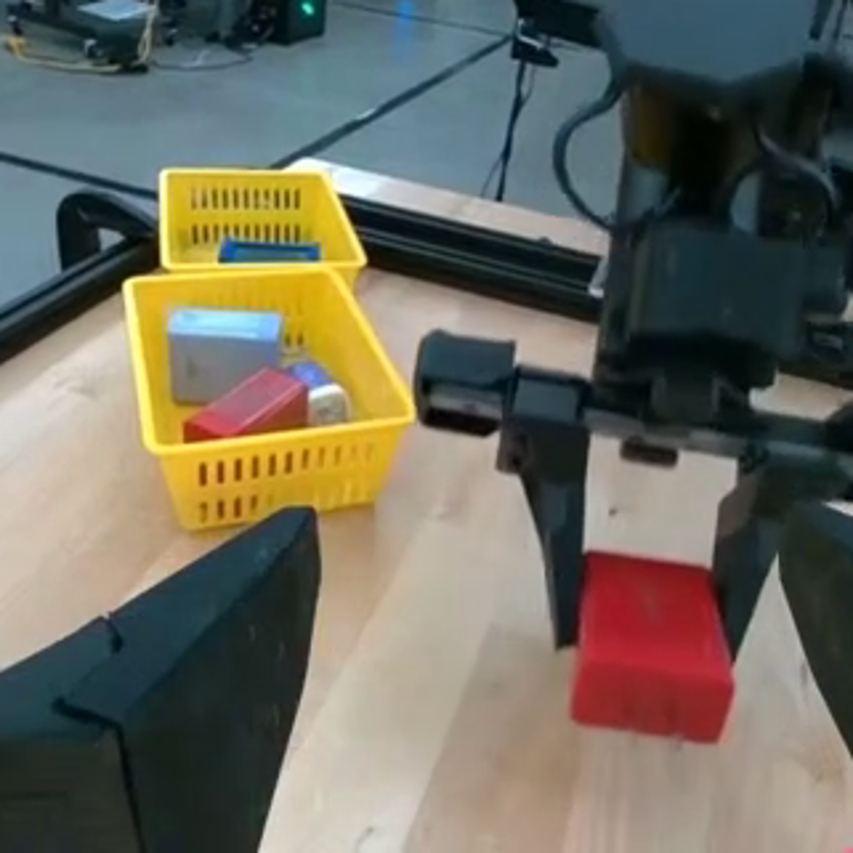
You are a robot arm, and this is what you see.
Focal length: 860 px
Which way, and how far, should the hand shift sideways to be centered on the yellow bin near x=237, y=479? (in cm) Round it. Number only. Count right as positive. -> -11
How much farther forward along the gripper's axis is the red block near x=652, y=684 than the fingertips? (in cm) Round it. Number only. -> 10
Which way should I jog the tool to line it up with the red block near x=652, y=684, left or right? -> right
To point directly at the red block near x=652, y=684, which way does the arm need to shift in the wrist camera view, upward or downward? -> down
Measured only along the gripper's pointing direction, how far away from the fingertips is the yellow bin near x=237, y=479? (in cm) Round it. Number only. -> 23
